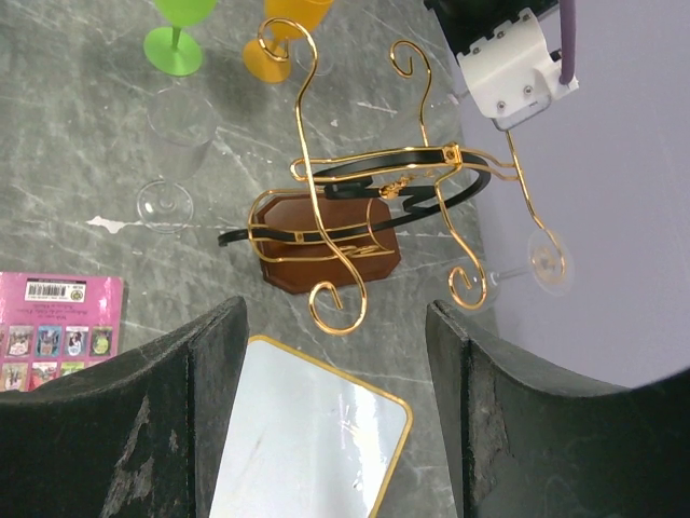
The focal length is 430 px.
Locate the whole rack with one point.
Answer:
[325, 243]

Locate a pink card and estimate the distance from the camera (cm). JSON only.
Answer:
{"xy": [54, 325], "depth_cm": 43.5}

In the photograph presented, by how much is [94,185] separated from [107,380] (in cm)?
50.4

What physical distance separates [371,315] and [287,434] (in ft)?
0.728

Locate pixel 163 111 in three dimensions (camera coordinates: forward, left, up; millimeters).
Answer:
(345, 156, 118)

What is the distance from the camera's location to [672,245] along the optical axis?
486 mm

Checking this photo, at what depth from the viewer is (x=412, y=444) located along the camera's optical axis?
59.4cm

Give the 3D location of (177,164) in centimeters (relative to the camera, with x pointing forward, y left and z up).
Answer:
(37.8, 15.7, 8.2)

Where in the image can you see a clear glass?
[174,151]

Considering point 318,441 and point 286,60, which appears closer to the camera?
point 318,441

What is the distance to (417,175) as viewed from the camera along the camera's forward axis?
0.391m

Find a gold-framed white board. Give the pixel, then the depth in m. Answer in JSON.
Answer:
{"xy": [314, 433], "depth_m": 0.442}

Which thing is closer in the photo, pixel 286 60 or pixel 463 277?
pixel 463 277

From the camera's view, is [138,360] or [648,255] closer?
[138,360]

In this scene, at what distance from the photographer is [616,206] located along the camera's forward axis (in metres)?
0.546

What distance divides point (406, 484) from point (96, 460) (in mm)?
598

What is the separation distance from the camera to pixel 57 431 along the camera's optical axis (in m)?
0.051

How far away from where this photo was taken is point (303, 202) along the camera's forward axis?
1.952ft

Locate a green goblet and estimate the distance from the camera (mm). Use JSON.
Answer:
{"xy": [178, 26], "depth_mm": 503}

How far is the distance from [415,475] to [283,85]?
0.599 meters

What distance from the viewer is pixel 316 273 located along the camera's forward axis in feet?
1.899

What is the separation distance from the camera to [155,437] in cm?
7.6
